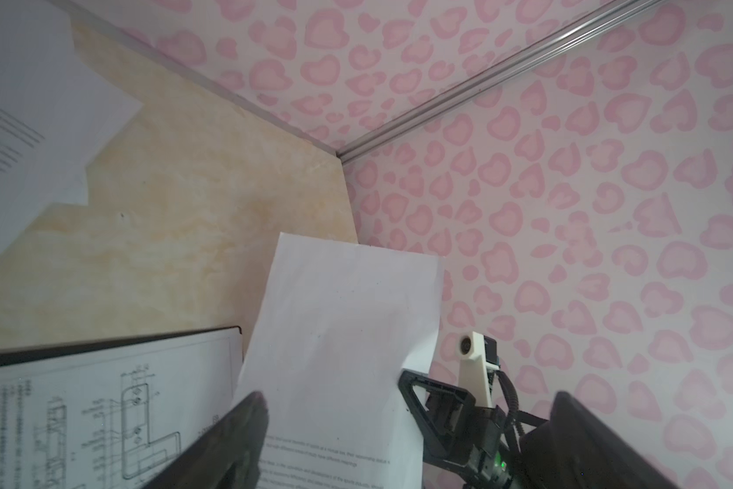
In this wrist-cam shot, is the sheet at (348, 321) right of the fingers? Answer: No
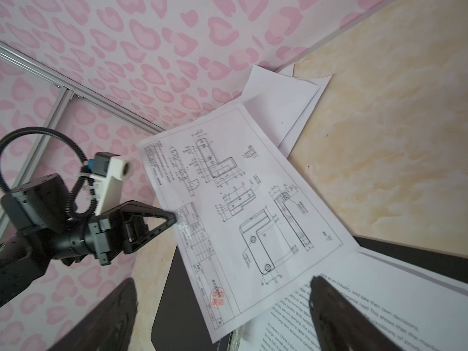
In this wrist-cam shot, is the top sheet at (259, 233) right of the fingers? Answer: Yes
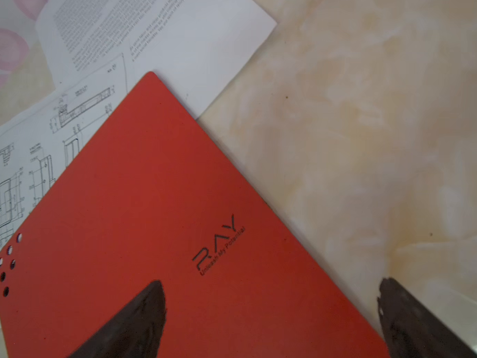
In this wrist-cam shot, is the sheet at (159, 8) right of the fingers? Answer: No
